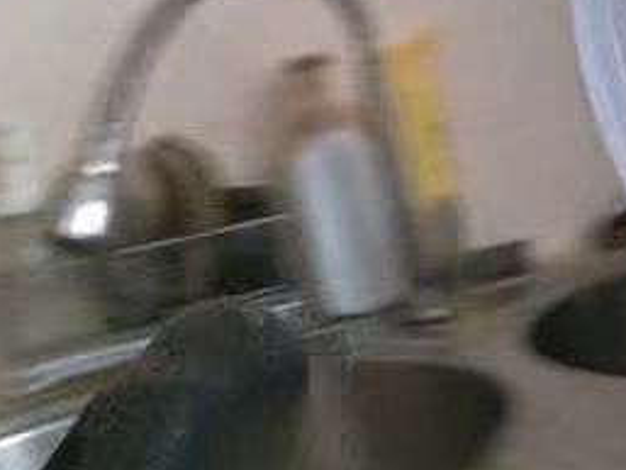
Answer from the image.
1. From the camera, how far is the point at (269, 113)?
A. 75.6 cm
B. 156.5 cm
A. 75.6 cm
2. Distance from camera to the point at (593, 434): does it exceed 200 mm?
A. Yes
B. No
A. Yes
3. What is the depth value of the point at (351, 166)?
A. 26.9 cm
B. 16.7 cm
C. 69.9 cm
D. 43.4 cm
C. 69.9 cm
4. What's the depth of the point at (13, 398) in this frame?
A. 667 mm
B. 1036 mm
A. 667 mm
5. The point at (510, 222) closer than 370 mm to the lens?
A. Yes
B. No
B. No
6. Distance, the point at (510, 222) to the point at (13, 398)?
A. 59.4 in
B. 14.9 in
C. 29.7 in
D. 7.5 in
B. 14.9 in
